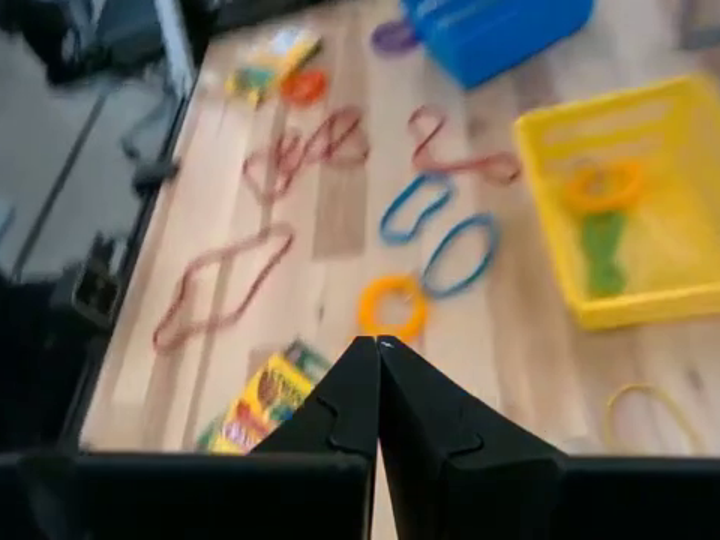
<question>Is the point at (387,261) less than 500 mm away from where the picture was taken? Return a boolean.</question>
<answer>True</answer>
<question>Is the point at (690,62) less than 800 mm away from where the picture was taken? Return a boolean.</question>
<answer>True</answer>
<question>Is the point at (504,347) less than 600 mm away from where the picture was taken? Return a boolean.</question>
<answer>True</answer>
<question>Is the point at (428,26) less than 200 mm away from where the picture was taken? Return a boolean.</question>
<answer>False</answer>
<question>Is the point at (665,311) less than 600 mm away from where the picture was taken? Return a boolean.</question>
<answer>True</answer>
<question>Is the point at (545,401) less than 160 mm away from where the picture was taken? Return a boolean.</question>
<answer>False</answer>
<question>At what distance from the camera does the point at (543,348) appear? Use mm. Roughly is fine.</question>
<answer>309 mm</answer>
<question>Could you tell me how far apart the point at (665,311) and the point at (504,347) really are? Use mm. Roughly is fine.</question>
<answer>89 mm</answer>
